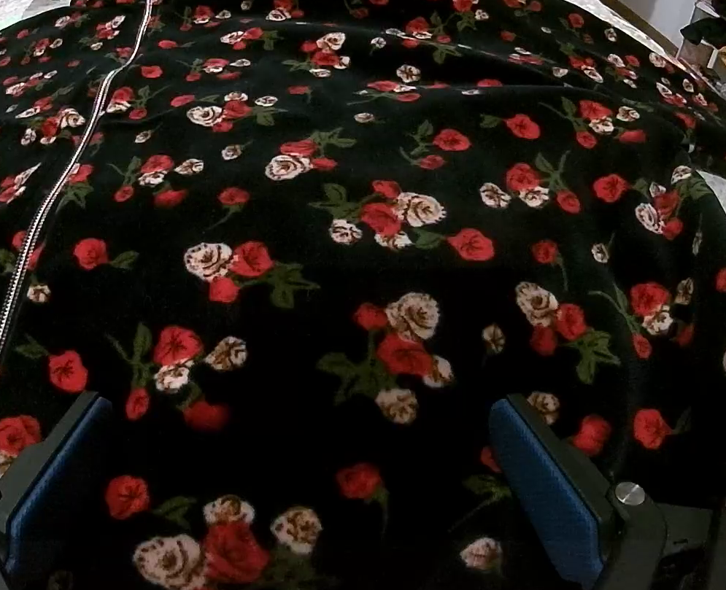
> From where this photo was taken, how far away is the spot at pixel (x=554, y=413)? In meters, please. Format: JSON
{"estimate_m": 0.112}
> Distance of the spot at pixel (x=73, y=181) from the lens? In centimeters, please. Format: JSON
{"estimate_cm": 15.0}
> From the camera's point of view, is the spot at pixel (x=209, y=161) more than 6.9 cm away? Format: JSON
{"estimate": true}
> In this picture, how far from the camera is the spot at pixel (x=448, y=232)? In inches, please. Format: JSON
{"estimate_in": 5.4}
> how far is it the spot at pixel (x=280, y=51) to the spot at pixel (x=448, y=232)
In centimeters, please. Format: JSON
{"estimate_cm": 15.7}
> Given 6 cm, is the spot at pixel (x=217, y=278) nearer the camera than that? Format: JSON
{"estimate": false}
